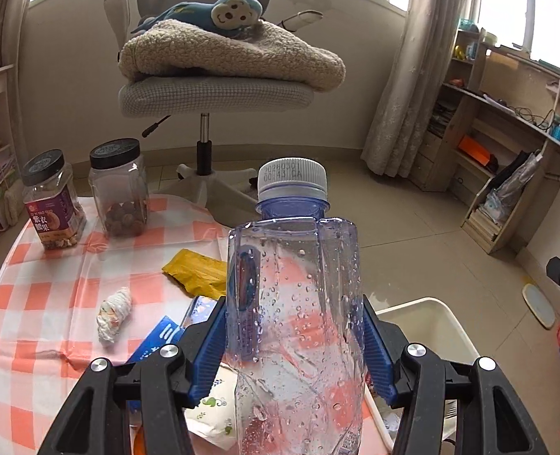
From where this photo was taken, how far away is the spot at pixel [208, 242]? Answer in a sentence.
From where the picture was taken, the spot at pixel [208, 242] is about 16.4 inches away.
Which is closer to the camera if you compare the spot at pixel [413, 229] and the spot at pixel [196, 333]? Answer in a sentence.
Measured from the camera, the closer of the spot at pixel [413, 229] and the spot at pixel [196, 333] is the spot at pixel [196, 333].
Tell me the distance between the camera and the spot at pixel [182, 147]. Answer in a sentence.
The range from the camera to the spot at pixel [182, 147] is 47.2 inches.
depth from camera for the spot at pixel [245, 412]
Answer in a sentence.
In camera coordinates, the spot at pixel [245, 412] has a depth of 3.0 inches.
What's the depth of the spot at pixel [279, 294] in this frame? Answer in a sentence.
The estimated depth of the spot at pixel [279, 294] from the camera is 3.3 inches.
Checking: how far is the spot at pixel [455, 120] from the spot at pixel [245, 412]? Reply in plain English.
Straight-line distance, the spot at pixel [455, 120] to the spot at pixel [245, 412]: 64.4 inches.
